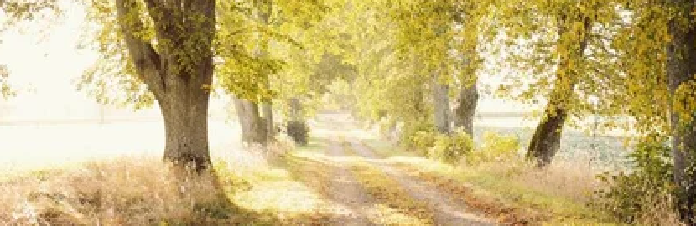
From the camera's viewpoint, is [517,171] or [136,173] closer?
[136,173]

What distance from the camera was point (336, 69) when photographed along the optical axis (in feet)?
118

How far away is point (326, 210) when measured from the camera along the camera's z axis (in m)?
12.2

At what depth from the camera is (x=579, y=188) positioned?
486 inches

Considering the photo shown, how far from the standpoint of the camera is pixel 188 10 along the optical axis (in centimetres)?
1200

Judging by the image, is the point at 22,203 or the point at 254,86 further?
the point at 254,86

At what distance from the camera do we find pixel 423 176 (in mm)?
18138

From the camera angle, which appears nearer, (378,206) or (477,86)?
(378,206)

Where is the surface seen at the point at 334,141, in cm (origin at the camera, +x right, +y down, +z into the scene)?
(-97, 210, 4287)

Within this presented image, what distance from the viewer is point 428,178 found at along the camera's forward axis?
1759 cm

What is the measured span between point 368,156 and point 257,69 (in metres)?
16.7

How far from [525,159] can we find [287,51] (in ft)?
39.2

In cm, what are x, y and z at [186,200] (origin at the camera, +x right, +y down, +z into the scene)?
(-291, 158, 1063)

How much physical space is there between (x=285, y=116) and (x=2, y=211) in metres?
21.3

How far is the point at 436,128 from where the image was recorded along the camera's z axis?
2601cm

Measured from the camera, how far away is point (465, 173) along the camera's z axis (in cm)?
1696

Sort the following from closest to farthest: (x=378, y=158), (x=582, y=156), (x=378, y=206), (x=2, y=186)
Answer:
(x=2, y=186)
(x=378, y=206)
(x=582, y=156)
(x=378, y=158)

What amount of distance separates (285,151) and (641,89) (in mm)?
19921

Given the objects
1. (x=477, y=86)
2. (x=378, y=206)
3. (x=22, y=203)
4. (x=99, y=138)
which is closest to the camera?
(x=22, y=203)

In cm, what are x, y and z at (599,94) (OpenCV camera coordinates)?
(665, -49, 1513)

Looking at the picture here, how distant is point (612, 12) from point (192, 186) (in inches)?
356

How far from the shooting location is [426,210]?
39.5ft

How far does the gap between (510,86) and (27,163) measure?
14357 mm
